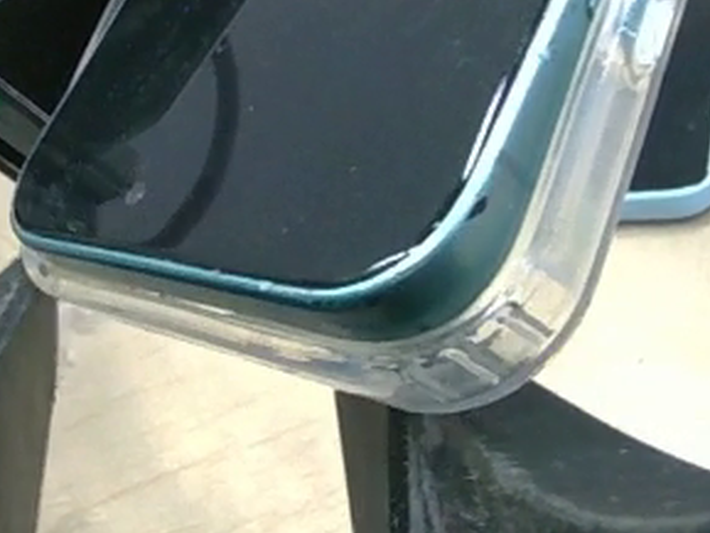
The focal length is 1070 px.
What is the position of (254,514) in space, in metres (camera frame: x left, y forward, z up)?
(0.035, 0.361, -0.082)

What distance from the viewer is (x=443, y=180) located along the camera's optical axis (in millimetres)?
84

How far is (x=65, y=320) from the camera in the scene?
1.534 ft

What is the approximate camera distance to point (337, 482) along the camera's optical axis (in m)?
0.358

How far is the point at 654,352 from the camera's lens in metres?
0.349

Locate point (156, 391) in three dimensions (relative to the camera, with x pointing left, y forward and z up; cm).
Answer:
(7.9, 41.6, -4.9)

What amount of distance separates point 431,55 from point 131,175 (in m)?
0.037

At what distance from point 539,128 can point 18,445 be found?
0.070m

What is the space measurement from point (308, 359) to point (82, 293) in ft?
0.105

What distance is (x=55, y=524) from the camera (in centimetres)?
38.8

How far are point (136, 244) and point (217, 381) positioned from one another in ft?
1.016

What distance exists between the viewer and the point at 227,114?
106mm

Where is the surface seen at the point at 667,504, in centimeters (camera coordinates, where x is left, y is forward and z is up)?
(-1.8, 6.9, -1.4)

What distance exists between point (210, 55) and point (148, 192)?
0.057 ft

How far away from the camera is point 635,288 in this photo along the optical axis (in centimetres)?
36.8

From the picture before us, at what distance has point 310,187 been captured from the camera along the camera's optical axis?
0.093 meters

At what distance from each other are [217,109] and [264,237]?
2.0 centimetres

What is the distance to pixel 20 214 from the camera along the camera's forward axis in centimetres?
12.0
